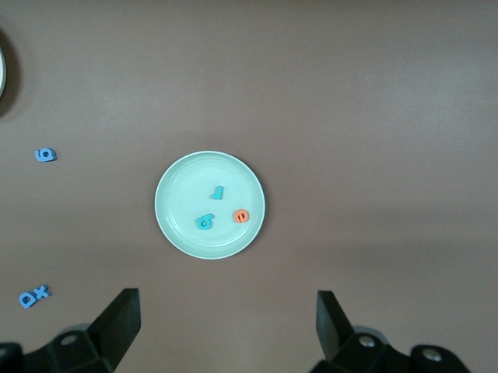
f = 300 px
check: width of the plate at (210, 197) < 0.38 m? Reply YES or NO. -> YES.
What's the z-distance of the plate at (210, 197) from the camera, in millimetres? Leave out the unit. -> 557
